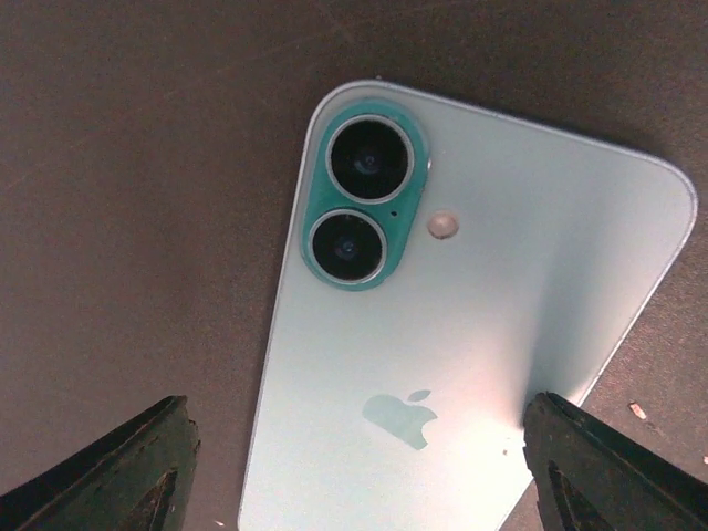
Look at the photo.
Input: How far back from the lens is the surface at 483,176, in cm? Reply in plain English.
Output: Close to 7.7 centimetres.
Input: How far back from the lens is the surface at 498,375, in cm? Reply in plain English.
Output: Close to 9.4 centimetres.
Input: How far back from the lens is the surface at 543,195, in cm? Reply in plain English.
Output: Close to 7.7 centimetres.
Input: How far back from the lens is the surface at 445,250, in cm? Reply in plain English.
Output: Close to 8.4 centimetres.
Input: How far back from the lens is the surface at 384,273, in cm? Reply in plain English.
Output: Close to 8.9 centimetres.
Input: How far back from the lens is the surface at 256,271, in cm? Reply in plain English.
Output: Close to 10.4 centimetres.
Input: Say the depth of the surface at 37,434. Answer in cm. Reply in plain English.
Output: I'd say 15.2 centimetres.
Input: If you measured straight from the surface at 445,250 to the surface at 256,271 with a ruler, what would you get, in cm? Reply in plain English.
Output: Roughly 4.6 centimetres in a straight line.
